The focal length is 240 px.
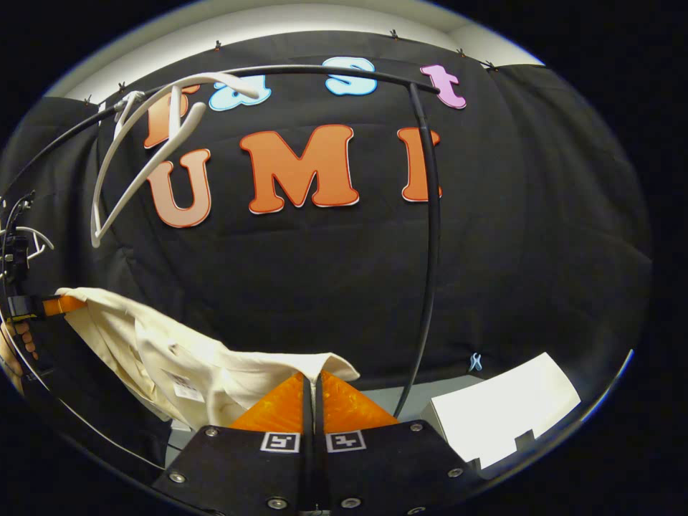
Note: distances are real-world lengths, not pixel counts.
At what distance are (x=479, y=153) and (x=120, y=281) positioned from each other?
162.8 centimetres

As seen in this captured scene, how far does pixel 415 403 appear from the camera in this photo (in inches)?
38.45

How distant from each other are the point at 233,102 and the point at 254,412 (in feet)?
3.275

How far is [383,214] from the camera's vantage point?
0.750 metres

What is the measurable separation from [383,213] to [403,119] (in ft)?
1.363

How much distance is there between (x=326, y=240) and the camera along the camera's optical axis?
770 millimetres

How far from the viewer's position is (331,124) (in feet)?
2.137

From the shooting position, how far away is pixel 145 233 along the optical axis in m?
0.688

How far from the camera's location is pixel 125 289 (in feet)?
2.081

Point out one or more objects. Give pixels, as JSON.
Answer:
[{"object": "cream shirt", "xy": [190, 359]}]

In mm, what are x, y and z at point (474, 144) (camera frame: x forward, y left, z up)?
(703, -553, 513)

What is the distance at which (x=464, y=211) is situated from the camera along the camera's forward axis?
78.1 centimetres

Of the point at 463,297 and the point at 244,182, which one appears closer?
the point at 244,182

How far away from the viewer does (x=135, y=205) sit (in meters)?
0.623

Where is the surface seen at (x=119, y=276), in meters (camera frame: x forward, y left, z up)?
(0.612, 0.947, -0.088)

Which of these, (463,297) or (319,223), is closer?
(319,223)

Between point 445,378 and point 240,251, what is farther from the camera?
point 445,378

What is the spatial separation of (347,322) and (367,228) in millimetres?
449
